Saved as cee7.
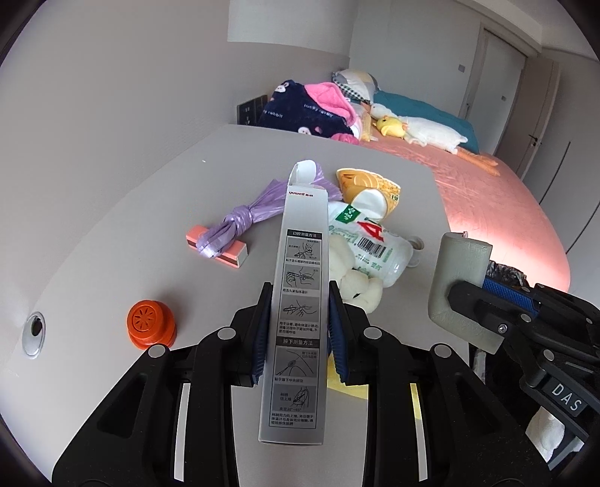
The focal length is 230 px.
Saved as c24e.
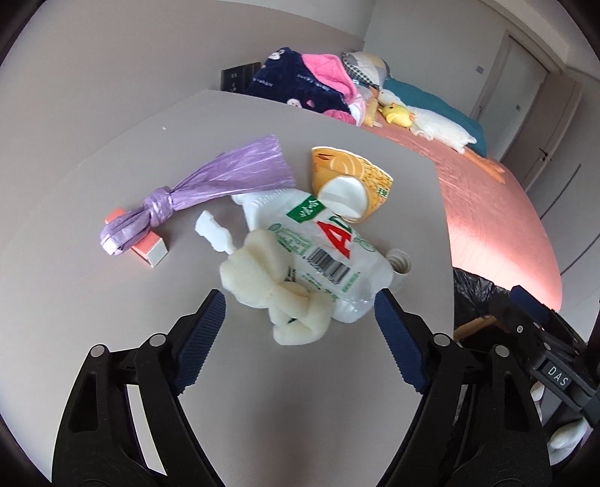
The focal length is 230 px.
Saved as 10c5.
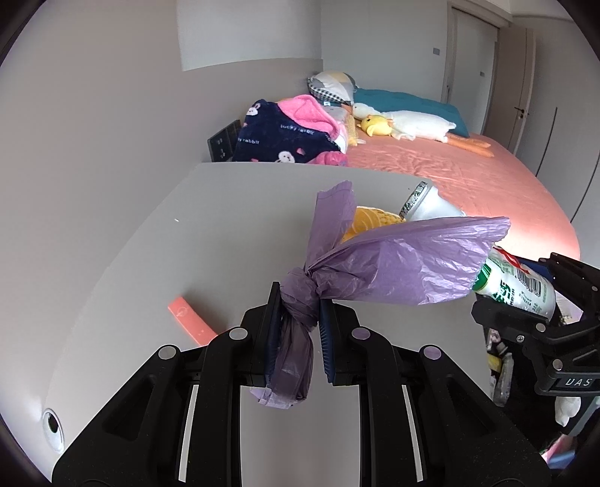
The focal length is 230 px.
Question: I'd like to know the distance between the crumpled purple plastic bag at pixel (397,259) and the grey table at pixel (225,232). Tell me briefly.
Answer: Roughly 249 mm in a straight line.

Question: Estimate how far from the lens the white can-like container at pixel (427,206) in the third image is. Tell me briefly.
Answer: About 124 mm.

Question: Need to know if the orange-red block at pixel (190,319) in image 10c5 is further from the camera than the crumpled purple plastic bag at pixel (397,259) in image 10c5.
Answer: Yes.

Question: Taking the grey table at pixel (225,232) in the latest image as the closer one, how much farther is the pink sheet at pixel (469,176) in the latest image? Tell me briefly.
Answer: Looks like 675 mm.

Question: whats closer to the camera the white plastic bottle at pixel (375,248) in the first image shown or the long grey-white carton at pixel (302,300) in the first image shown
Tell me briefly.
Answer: The long grey-white carton is closer.

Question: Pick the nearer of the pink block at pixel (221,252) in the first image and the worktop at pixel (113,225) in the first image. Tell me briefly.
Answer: The pink block.

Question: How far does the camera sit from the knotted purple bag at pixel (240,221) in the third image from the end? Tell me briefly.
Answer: Somewhere near 216 mm.

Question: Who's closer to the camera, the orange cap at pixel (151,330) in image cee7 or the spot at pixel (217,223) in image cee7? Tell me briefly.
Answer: That would be the orange cap at pixel (151,330) in image cee7.

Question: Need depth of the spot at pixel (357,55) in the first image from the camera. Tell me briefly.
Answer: 2039 mm.

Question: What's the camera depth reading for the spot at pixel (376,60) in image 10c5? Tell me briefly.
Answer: I'd say 2003 mm.

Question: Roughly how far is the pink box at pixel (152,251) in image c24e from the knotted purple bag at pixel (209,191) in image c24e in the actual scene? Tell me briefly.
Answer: Around 61 mm.

